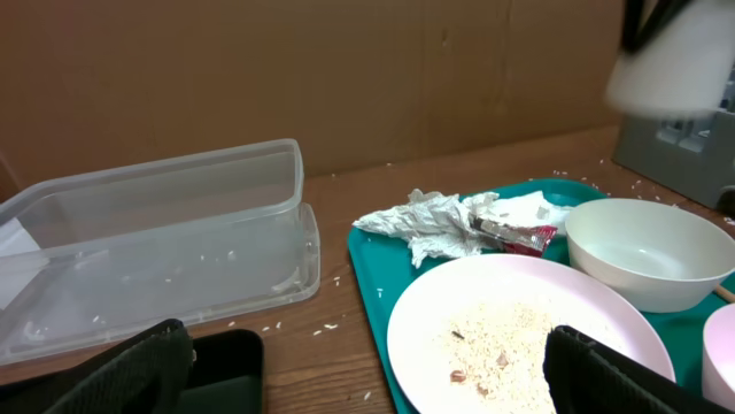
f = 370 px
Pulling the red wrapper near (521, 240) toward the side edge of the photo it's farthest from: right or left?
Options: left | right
left
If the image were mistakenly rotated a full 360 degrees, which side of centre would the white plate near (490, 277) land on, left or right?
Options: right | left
right
